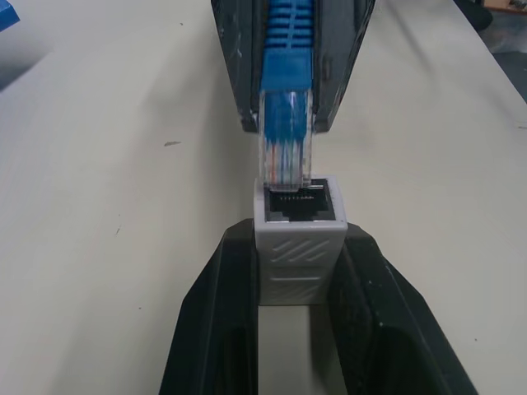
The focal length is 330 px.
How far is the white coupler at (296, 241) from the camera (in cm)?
7.4
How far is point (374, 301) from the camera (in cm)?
6.1
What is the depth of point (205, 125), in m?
0.150
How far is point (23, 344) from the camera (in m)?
0.089
